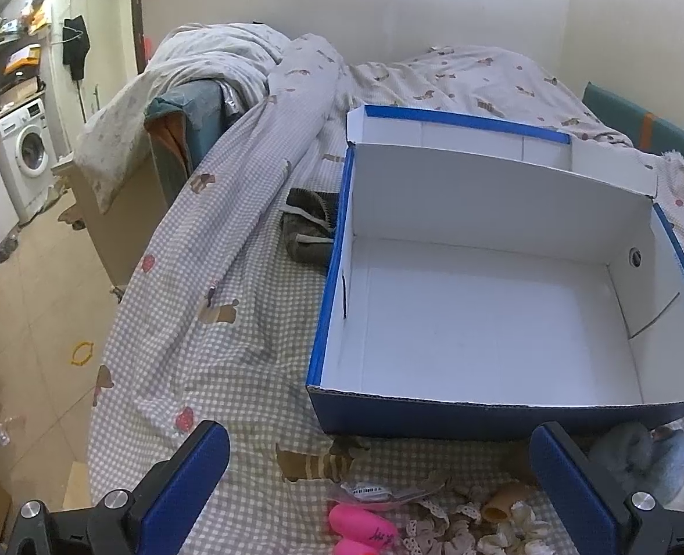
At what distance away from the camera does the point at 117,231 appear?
78.4cm

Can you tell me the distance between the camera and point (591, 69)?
121.0cm

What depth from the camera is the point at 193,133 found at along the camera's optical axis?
48.5 centimetres

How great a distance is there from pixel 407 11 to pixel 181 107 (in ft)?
4.624

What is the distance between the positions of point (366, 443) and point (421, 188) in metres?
0.237

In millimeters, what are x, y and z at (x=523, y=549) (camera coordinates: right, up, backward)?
(115, -175, -159)

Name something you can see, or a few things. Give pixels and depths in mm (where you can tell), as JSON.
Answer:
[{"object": "washing machine", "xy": [29, 150]}, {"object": "tiled floor", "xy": [46, 294]}, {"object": "rumpled duvet", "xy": [244, 61]}, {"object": "dark cloth", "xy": [311, 233], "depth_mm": 444}, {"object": "cream scrunchie", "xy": [517, 552], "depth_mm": 159}]

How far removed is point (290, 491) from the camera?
22.1 centimetres

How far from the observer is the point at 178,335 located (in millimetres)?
343

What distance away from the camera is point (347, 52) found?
4.706ft

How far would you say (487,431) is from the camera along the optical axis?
22.0cm

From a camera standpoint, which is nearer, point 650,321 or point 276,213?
point 650,321

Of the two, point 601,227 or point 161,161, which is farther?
point 161,161

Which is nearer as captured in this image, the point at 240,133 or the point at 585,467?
the point at 585,467

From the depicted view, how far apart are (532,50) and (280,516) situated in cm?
206.2

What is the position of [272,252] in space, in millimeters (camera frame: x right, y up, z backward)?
(-86, 31, -437)

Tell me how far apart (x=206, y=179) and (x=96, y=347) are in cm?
86.1

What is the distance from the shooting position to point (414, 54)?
57.12 inches
